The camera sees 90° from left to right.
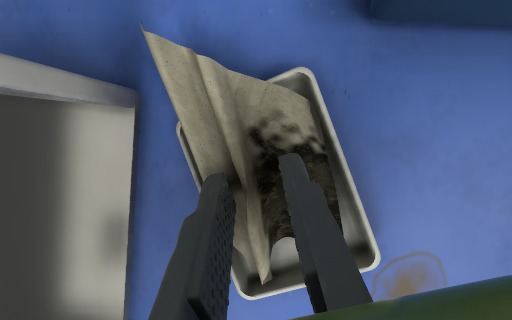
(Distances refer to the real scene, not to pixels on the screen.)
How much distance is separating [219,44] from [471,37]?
13.3 cm

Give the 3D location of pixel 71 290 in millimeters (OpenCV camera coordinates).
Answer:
(-132, 93, 182)

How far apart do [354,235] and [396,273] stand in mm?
32

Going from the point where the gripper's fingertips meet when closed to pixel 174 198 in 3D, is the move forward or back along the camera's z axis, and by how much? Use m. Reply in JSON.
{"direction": "forward", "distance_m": 0.021}

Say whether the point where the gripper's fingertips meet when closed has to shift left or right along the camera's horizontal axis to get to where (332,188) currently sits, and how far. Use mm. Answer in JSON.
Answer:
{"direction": "right", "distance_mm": 43}

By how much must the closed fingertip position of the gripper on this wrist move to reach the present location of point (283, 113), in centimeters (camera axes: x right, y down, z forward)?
(1.4, -2.9, -1.6)

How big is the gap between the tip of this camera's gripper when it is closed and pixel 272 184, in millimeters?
13

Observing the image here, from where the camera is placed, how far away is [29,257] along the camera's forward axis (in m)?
0.187

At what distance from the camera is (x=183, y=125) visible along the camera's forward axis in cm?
12.9

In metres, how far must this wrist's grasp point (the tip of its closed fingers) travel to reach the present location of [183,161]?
0.050

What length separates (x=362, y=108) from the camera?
5.58 inches

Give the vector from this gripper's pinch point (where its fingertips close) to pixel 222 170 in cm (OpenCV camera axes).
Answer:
(-1.9, 0.1, -0.3)

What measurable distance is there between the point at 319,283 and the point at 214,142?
3.65 inches

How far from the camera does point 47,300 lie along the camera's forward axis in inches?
7.37

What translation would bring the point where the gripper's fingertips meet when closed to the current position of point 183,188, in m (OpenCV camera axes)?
(-0.047, 0.013, 0.020)

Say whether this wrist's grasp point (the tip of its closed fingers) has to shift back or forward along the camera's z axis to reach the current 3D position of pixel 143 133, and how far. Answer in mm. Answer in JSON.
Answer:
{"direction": "forward", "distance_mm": 21}

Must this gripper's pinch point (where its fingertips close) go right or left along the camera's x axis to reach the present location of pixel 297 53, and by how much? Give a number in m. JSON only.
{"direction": "right", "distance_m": 0.024}

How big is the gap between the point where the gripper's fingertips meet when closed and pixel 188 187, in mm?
49

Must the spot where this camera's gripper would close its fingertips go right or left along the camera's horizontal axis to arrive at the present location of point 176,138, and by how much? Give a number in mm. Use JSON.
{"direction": "left", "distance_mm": 51}

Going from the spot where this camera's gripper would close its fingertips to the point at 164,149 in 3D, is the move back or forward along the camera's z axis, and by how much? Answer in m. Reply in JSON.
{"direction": "forward", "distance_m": 0.019}
